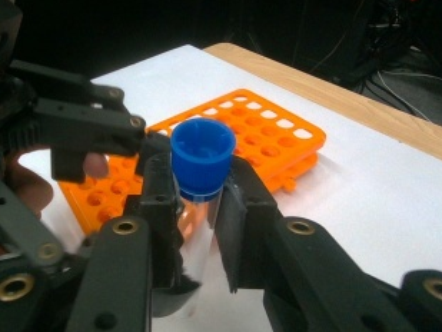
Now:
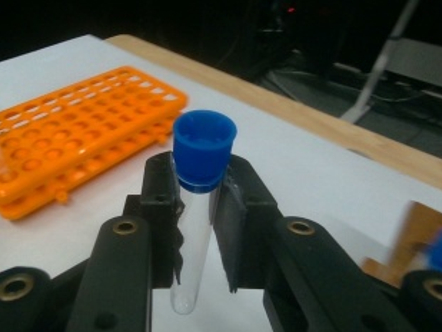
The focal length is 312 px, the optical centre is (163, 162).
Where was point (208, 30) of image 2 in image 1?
[307, 28]
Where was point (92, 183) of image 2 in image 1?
hidden
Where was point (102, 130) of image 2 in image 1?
hidden
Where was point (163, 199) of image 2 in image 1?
on the gripper
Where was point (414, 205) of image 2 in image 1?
out of view
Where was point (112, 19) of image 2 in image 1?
[202, 19]
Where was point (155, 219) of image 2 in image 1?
on the gripper
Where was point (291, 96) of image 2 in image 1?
[405, 103]
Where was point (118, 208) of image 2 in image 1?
hidden
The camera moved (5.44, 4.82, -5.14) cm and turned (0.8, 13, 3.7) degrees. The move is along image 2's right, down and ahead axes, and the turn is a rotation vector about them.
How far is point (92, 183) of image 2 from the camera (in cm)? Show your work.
Same point in image 1: hidden, so can't triangulate
Estimated depth ≈ 33.2 cm
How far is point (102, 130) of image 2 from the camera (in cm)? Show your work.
Same point in image 1: hidden, so can't triangulate
Estimated depth ≈ 32.3 cm
